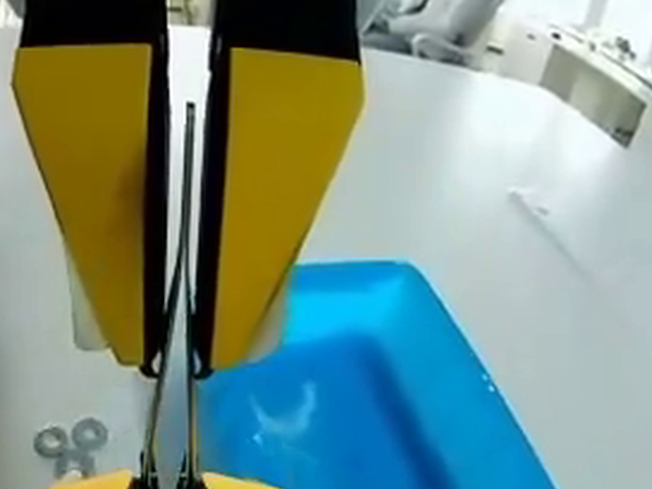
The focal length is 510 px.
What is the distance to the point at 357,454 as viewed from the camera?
0.740 feet

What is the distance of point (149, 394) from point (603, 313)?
38.1 centimetres

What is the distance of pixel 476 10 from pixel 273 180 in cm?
238.8

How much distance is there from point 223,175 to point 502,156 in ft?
1.993

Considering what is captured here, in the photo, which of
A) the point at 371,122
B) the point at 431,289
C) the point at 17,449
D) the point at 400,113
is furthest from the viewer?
the point at 400,113

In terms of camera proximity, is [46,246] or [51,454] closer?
[51,454]

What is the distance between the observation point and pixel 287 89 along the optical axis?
70 mm

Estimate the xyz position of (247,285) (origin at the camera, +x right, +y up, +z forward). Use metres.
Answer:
(-0.011, -0.006, 0.069)

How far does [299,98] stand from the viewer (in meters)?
0.070

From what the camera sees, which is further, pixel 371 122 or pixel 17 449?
pixel 371 122

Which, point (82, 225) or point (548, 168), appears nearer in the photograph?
point (82, 225)

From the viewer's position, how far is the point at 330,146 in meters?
0.072

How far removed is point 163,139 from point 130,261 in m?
0.018

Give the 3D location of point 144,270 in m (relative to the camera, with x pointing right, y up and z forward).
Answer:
(-0.024, -0.004, 0.065)

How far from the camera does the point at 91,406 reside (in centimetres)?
20.1

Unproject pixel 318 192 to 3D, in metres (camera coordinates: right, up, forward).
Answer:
(-0.001, 0.007, 0.071)

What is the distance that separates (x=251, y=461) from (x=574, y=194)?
556 millimetres

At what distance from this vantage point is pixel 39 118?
0.059 metres

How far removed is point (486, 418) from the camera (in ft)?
0.703

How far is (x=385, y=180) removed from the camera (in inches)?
17.99

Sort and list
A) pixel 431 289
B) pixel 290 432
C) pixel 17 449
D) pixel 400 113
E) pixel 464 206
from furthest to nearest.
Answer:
pixel 400 113
pixel 464 206
pixel 431 289
pixel 290 432
pixel 17 449

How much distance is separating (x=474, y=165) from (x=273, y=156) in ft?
1.717

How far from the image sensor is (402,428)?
24.5 cm
